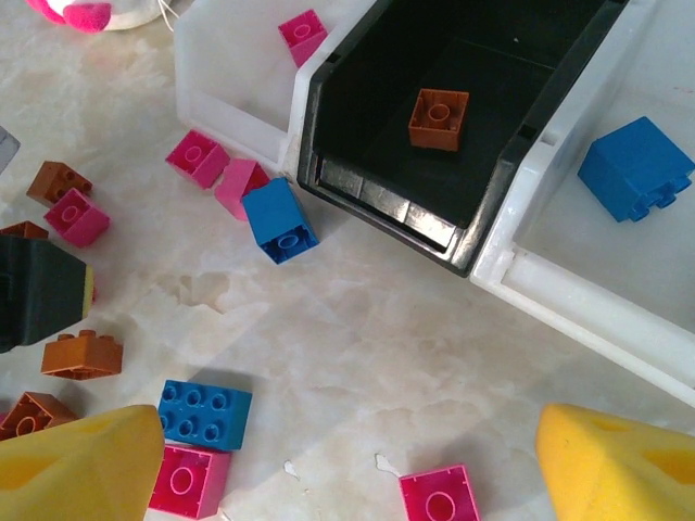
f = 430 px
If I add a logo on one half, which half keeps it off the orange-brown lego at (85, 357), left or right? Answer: right
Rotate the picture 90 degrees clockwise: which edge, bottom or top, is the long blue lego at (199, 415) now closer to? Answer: top
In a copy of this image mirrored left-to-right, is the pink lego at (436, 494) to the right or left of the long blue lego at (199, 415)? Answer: left
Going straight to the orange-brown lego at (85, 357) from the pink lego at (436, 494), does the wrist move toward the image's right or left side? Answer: left
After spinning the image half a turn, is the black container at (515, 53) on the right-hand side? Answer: no
